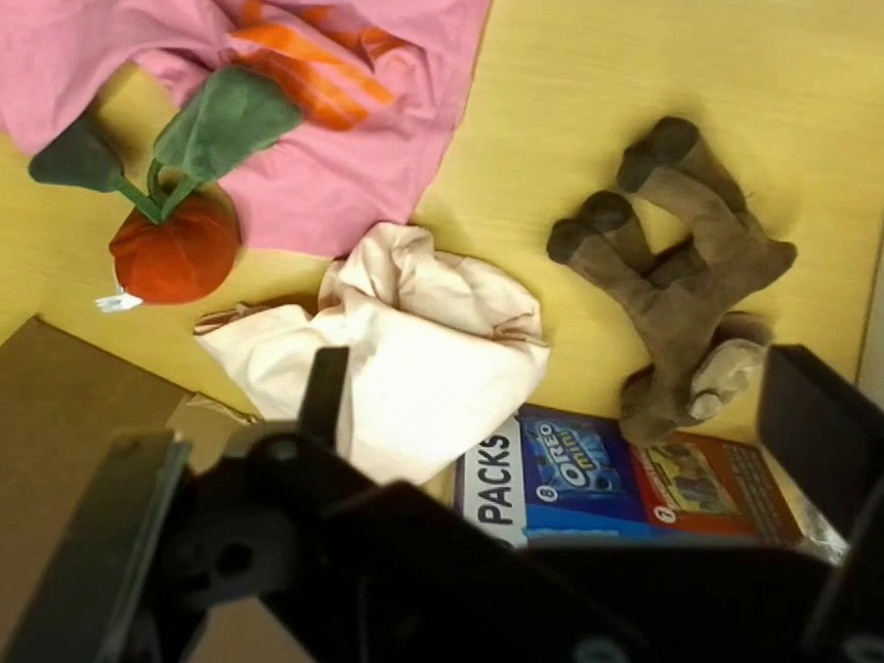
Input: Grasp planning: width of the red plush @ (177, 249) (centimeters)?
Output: 5.7 centimeters
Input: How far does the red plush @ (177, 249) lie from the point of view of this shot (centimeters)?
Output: 48.1 centimeters
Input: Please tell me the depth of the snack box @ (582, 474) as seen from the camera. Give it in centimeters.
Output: 53.2 centimeters
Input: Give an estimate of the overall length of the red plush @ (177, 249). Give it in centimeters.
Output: 8.4 centimeters
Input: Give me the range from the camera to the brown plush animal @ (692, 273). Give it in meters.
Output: 0.477 meters
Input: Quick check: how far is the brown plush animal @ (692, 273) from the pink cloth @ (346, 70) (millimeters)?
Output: 251 millimeters
